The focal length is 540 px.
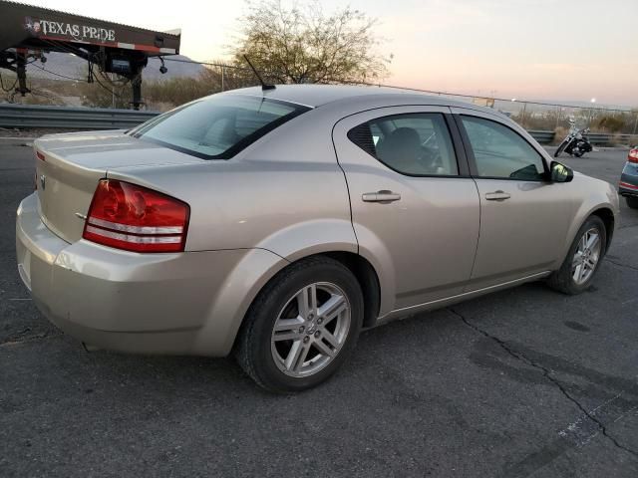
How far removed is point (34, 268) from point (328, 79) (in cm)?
1963

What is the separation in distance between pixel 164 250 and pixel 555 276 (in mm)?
3452

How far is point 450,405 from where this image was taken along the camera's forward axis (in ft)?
9.34

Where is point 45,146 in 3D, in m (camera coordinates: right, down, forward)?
(-1.48, -0.50, 2.94)

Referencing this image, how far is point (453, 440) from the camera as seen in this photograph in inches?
101

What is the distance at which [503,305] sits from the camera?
14.3ft

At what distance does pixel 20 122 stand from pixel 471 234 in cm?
1133

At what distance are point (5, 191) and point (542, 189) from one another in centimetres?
608

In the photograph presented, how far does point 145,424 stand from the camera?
248 cm

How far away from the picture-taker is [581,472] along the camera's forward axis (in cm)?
240

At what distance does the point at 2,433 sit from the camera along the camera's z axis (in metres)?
2.31

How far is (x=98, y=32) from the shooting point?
1191 cm

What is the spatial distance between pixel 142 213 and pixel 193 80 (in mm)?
18064

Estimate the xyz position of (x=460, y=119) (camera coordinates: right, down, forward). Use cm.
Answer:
(92, -79, 354)

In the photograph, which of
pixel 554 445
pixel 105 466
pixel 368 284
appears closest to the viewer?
pixel 105 466

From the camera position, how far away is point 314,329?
2812 mm

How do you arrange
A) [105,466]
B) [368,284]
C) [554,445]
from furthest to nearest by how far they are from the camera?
[368,284] > [554,445] > [105,466]

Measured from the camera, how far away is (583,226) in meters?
4.52

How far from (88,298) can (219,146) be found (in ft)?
3.30

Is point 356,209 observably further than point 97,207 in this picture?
Yes

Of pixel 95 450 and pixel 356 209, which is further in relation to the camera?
pixel 356 209

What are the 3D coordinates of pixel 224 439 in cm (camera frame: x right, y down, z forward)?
(-42, 90, 242)

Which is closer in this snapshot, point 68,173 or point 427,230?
point 68,173
